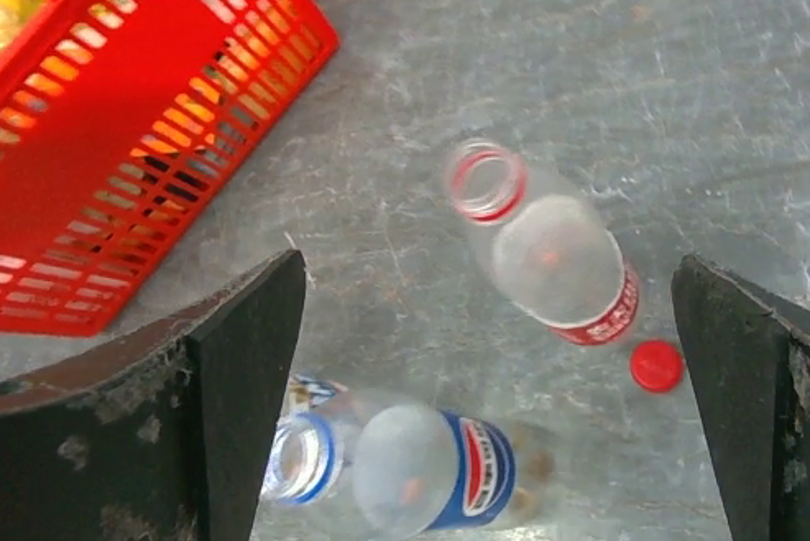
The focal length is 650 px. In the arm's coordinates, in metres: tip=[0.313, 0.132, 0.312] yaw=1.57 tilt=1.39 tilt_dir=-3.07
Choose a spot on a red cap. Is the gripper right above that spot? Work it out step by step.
Red cap: at (658, 367)
Where the gripper would land: (683, 425)
Offset right in the picture ≈ -0.009 m
Offset up in the picture ≈ 0.033 m
Picture right, in the arm's axes = (cos(yaw), sin(yaw)) = (cos(1.57), sin(1.57)) = (0.001, 1.000)
Picture up, in the arm's axes = (-sin(yaw), cos(yaw)) = (-1.000, 0.001)
Move = offset right × picture right + offset up × picture up = -0.009 × (0.001, 1.000) + 0.033 × (-1.000, 0.001) = (-0.033, -0.009) m
Target = tip + move = (0.313, 0.132) + (-0.033, -0.009) = (0.280, 0.123) m
Length of the move = √((-0.033)² + (-0.009)²) = 0.034 m
Lined up (within 0.02 m)? 0.034 ≥ 0.02, so no
